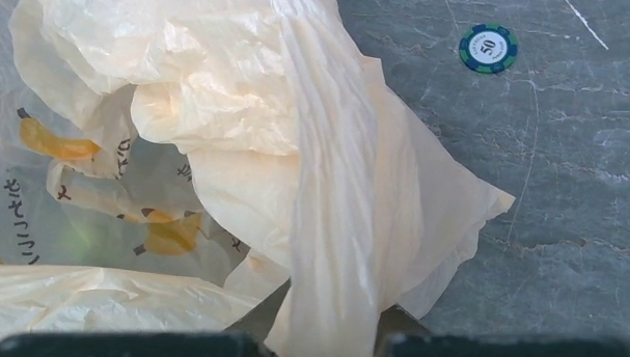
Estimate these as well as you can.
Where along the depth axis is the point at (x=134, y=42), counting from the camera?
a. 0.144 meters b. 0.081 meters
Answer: a.
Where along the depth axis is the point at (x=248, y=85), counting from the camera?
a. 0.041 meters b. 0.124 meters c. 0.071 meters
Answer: b.
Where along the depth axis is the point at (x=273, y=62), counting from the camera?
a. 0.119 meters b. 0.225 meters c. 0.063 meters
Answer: a.
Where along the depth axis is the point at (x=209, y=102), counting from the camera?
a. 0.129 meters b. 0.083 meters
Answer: a.
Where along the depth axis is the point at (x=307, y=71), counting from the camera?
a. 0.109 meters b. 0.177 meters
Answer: a.
